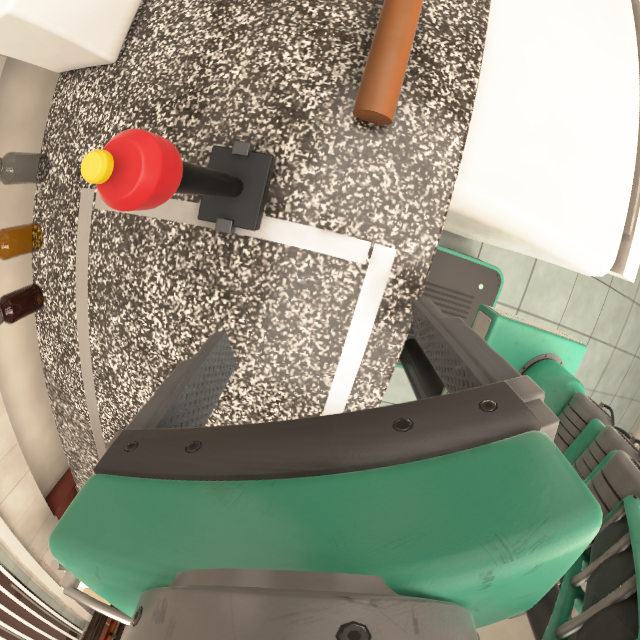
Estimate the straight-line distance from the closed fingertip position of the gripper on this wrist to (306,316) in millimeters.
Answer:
305

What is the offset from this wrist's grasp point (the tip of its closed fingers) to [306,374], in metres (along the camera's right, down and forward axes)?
(-0.023, 0.083, 0.339)

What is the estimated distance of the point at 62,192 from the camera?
41.6cm

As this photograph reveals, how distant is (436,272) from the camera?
1.12 meters

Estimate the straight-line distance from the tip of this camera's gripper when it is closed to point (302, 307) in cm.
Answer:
30.1

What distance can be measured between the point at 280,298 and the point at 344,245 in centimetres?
12.6

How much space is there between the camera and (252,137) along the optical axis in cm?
39.7

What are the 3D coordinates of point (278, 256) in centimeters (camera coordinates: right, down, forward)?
(-6.1, -9.4, 45.8)

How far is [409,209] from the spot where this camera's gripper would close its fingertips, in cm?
32.4

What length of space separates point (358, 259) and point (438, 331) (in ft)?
1.11

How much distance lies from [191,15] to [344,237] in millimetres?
472

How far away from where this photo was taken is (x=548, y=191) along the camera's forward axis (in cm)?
45.1

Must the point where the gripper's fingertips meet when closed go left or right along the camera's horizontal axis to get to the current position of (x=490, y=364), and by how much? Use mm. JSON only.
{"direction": "right", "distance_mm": 58}

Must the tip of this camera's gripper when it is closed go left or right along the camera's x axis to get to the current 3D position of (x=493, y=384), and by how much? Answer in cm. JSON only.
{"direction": "right", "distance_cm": 4.4}

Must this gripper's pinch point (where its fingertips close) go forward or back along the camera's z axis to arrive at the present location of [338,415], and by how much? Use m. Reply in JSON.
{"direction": "back", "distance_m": 0.112}

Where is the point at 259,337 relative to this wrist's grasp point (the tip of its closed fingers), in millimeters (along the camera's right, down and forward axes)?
(-98, 20, 318)

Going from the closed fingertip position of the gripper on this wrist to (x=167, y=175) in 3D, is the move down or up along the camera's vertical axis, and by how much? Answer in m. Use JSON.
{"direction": "up", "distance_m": 0.101}

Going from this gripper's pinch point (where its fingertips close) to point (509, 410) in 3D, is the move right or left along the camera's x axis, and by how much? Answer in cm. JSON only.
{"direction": "right", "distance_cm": 4.2}

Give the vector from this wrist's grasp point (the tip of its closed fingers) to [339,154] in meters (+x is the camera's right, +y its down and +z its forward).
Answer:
(0.028, -0.243, 0.219)

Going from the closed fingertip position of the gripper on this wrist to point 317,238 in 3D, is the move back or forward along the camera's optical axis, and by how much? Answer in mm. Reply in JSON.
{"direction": "forward", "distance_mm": 262}
